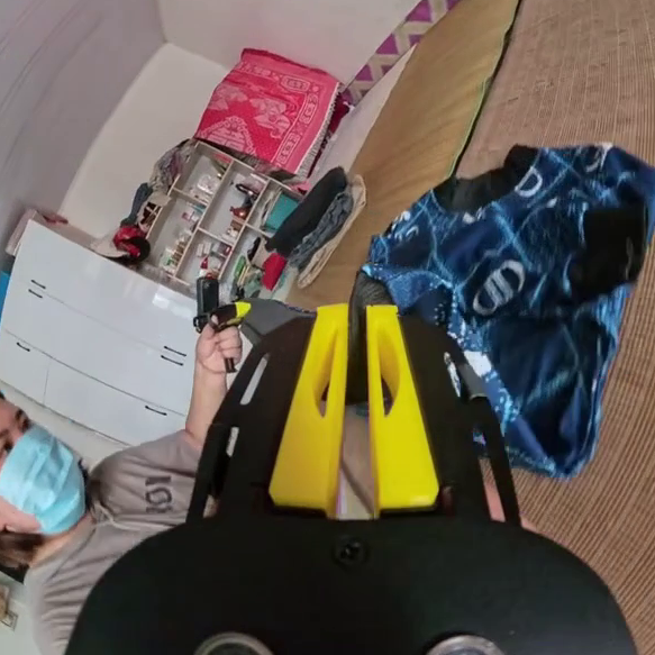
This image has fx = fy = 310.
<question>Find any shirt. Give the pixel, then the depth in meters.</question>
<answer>(537, 287), 0.36 m</answer>
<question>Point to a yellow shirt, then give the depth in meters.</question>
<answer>I don't see a yellow shirt.</answer>
